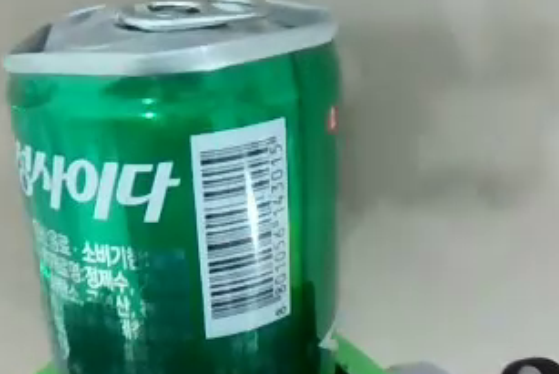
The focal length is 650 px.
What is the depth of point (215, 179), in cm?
8.6
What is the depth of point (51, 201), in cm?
9.1
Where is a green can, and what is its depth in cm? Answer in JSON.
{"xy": [175, 119], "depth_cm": 8.4}
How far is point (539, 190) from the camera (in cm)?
14.9
